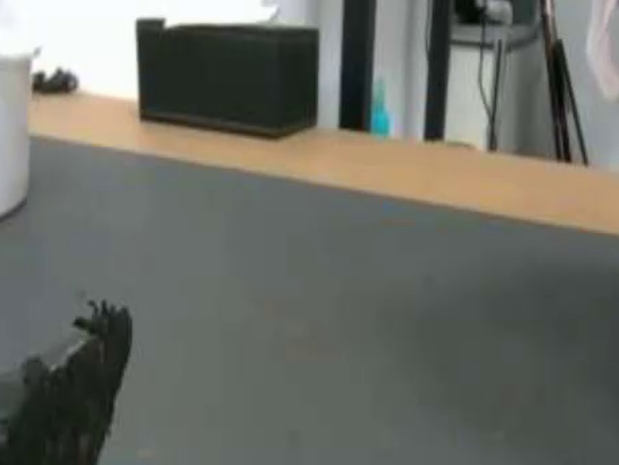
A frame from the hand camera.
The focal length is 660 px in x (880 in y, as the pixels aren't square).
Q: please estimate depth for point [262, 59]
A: Around 80.6 cm.
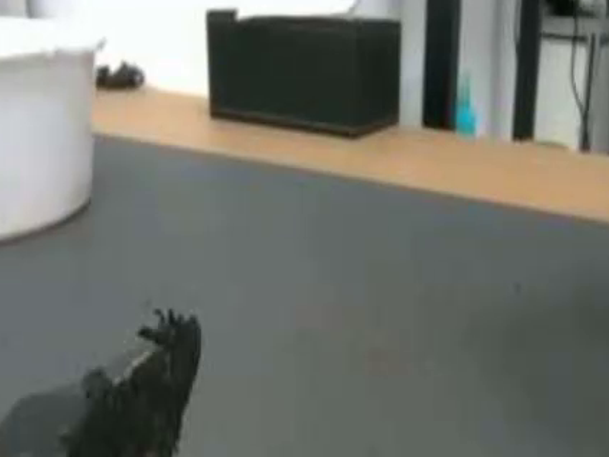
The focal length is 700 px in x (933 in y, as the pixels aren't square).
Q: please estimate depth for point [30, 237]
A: Around 53.5 cm.
